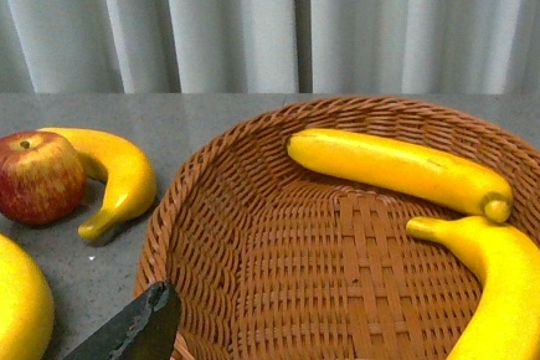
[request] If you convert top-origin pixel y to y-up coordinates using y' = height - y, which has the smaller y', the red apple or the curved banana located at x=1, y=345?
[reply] the curved banana
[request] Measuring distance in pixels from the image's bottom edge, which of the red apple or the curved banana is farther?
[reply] the red apple
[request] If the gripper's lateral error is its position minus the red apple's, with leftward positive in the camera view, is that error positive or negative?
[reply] negative
